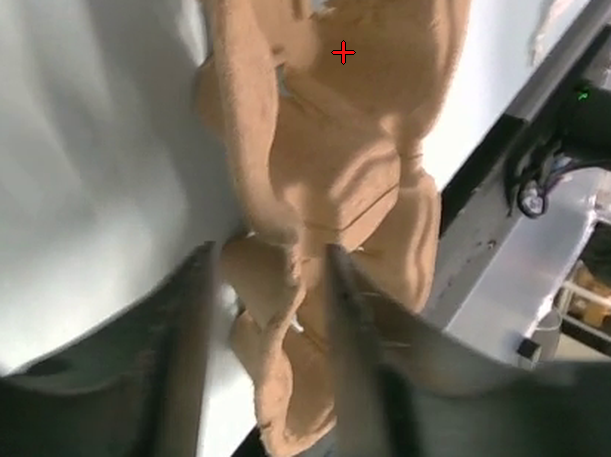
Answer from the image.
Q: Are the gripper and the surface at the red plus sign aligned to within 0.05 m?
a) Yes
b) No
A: a)
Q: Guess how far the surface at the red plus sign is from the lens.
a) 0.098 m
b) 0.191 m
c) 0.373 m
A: b)
